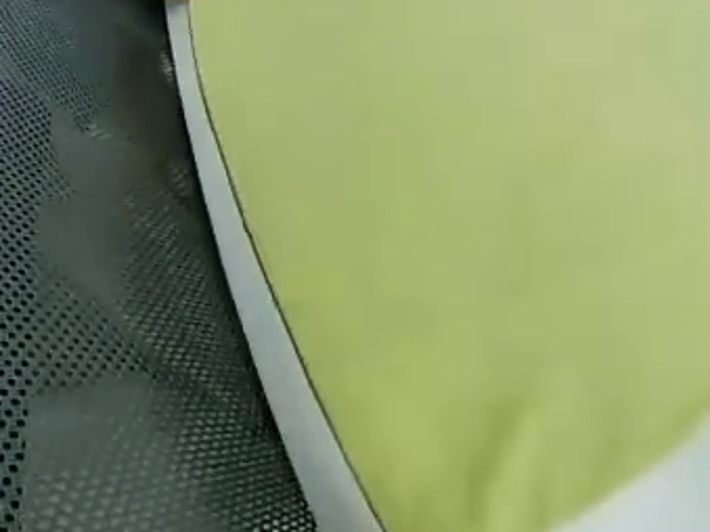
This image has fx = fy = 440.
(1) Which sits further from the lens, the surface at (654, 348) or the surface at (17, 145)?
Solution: the surface at (17, 145)
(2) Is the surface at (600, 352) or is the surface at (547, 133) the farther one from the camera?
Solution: the surface at (547, 133)
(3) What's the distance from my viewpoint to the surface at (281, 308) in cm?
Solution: 13.8cm
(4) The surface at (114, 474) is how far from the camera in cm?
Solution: 11.2cm
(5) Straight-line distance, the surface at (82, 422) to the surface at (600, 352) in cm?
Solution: 16.5cm
